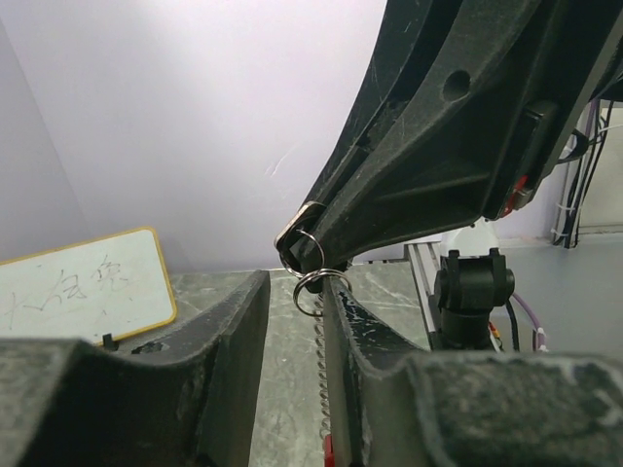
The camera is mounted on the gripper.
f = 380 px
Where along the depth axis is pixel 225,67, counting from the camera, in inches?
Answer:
27.0 in
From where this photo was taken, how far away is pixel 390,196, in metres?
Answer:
0.139 m
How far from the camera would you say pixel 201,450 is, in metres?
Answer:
0.071 m
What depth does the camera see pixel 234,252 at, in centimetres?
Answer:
85.8 cm
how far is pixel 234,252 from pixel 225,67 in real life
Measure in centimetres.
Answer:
38.3 cm
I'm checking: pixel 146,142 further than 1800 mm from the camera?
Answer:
No
